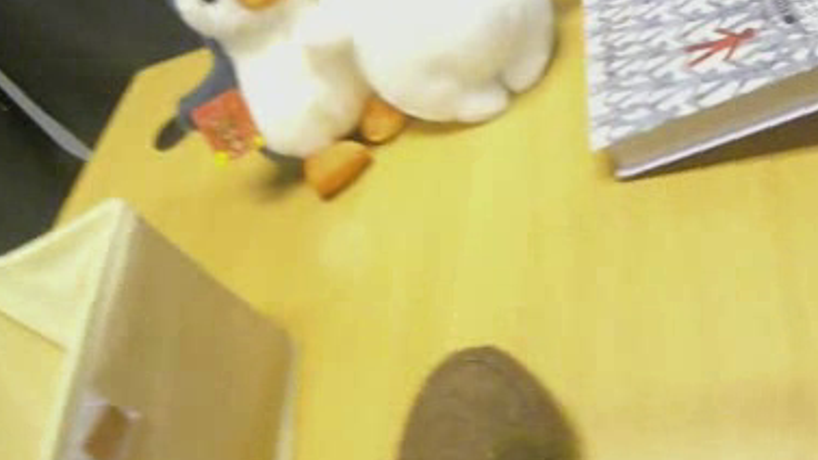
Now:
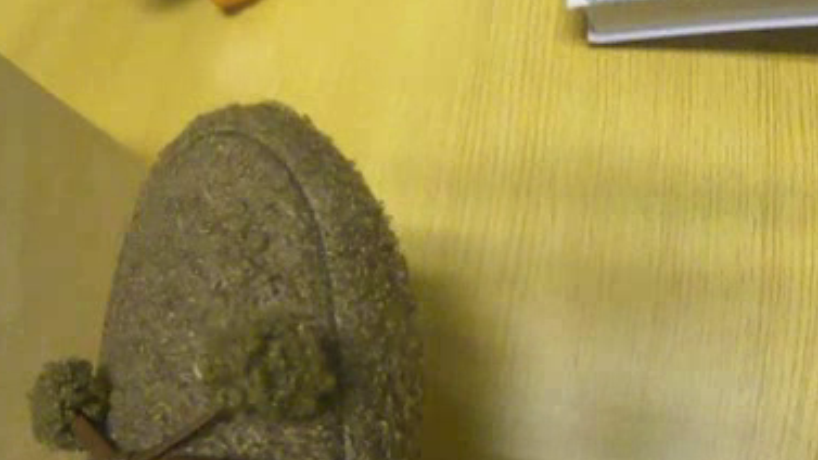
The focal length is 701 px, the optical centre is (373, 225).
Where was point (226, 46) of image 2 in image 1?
[329, 226]
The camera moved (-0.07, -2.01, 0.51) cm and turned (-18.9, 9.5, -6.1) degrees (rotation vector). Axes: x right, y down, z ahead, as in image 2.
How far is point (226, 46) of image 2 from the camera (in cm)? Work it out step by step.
In image 1: (329, 226)
Lens distortion: too large to triangulate
Depth by eye ≈ 40.5 cm
